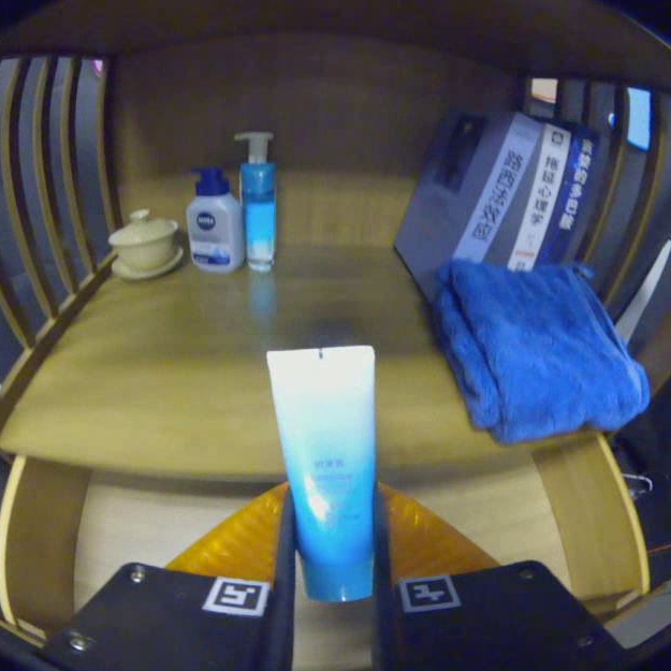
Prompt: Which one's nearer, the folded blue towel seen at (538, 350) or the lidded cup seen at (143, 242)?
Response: That's the folded blue towel.

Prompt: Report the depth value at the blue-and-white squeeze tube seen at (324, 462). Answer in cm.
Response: Roughly 10.8 centimetres from the viewpoint.

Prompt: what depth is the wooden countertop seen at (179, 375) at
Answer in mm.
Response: It's 251 millimetres away.

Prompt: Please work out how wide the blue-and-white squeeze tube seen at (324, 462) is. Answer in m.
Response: Approximately 0.030 metres.

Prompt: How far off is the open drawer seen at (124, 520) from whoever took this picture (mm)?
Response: 255 millimetres or so.

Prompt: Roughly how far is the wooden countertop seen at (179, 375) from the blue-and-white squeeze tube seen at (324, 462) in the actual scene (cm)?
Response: 18.6 centimetres

